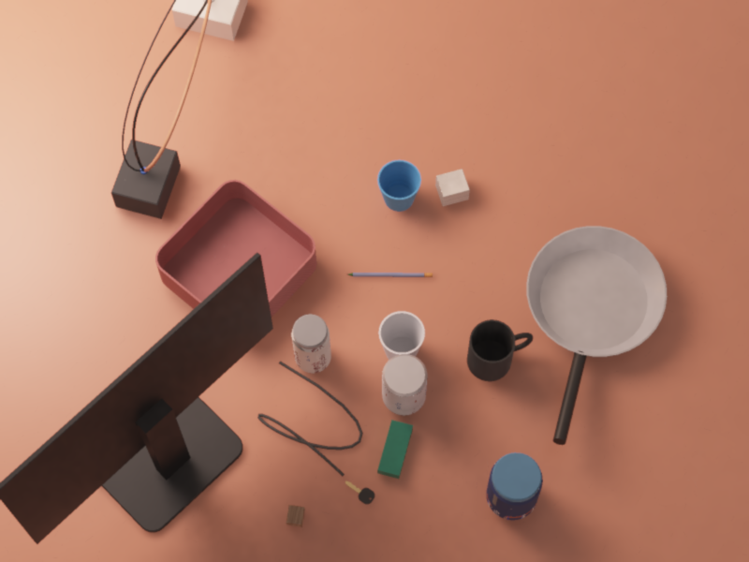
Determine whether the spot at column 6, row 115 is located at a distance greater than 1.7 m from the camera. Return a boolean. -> True
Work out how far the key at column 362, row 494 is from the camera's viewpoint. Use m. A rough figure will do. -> About 2.9 m.
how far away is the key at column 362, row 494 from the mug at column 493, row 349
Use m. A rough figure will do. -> About 0.3 m.
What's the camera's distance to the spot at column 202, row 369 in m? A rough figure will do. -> About 2.7 m.
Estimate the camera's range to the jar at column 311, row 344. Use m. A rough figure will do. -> About 2.8 m.
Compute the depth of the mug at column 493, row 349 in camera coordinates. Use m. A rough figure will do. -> About 3.0 m.
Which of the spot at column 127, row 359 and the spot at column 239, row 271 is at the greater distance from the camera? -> The spot at column 127, row 359.
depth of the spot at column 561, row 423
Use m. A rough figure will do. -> About 2.9 m.
